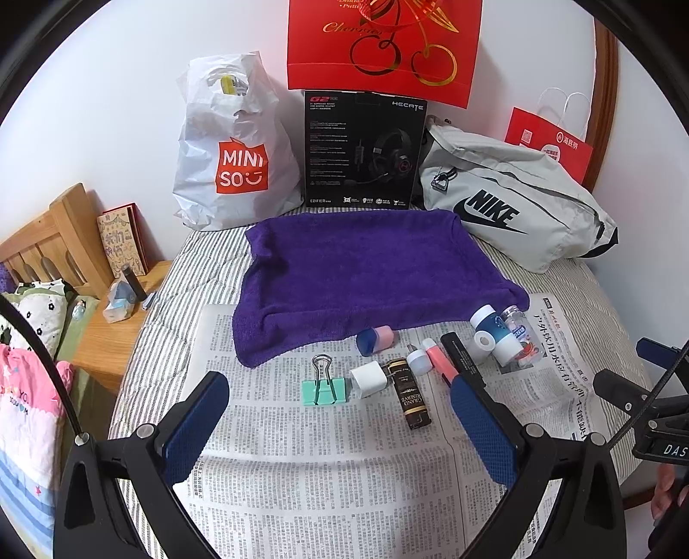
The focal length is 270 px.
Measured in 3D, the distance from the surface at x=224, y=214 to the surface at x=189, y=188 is 8.4 centimeters.
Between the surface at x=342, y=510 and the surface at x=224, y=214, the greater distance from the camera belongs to the surface at x=224, y=214.
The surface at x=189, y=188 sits 37.8 centimeters from the camera.
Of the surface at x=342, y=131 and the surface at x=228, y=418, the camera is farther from the surface at x=342, y=131.
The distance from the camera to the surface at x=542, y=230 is 34.1 centimeters.
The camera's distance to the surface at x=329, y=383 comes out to 24.5 centimeters.
